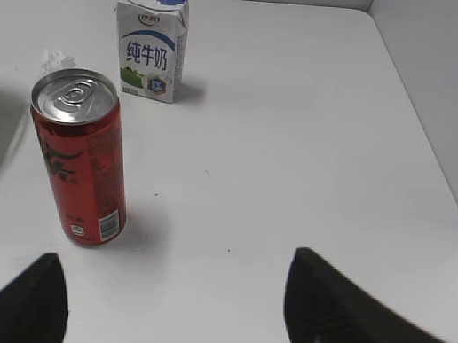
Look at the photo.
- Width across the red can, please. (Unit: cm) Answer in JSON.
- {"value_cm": 5.1}
